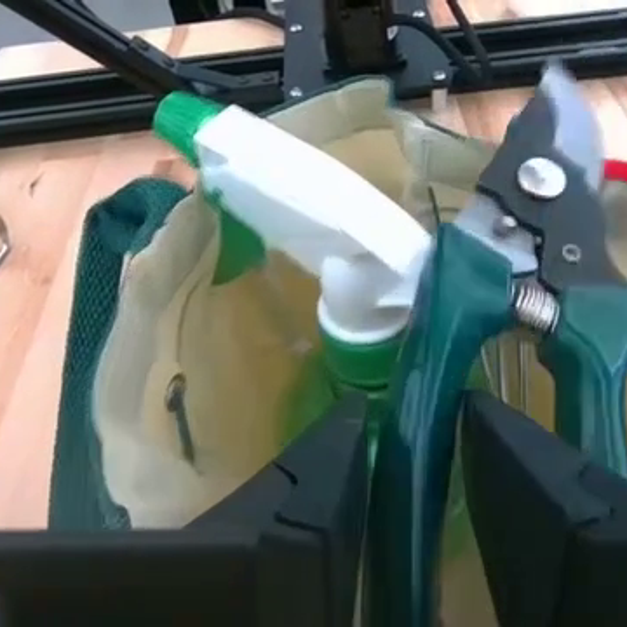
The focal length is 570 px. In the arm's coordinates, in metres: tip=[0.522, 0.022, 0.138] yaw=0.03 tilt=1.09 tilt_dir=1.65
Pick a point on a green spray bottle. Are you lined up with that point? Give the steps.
Green spray bottle: pixel (331, 262)
Spot straight below the gripper: (418, 412)
Offset right in the image: about -0.018 m
Offset up in the image: about 0.040 m
Image right, in the arm's axes = (cos(yaw), sin(yaw)) = (cos(0.03), sin(0.03)) = (1.000, 0.030)
Image up, in the arm's axes = (-sin(yaw), cos(yaw)) = (-0.030, 1.000)
Move = offset right * image right + offset up * image up = -0.018 * (1.000, 0.030) + 0.040 * (-0.030, 1.000) = (-0.019, 0.039) m
Goal = tip + move = (0.522, 0.022) + (-0.019, 0.039) = (0.503, 0.061) m
Length of the move = sqrt((-0.019)^2 + 0.039^2) = 0.043 m
Lined up (within 0.02 m)? 0.043 >= 0.02, so no
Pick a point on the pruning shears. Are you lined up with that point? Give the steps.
Pruning shears: pixel (533, 262)
Spot straight below the gripper: (418, 412)
Offset right in the image: about 0.027 m
Offset up in the image: about 0.033 m
Image right, in the arm's axes = (cos(yaw), sin(yaw)) = (cos(0.03), sin(0.03)) = (1.000, 0.030)
Image up, in the arm's axes = (-sin(yaw), cos(yaw)) = (-0.030, 1.000)
Move = offset right * image right + offset up * image up = 0.027 * (1.000, 0.030) + 0.033 * (-0.030, 1.000) = (0.026, 0.034) m
Goal = tip + move = (0.522, 0.022) + (0.026, 0.034) = (0.548, 0.056) m
Length of the move = sqrt(0.026^2 + 0.034^2) = 0.043 m
Lined up (within 0.02 m)? 0.043 >= 0.02, so no
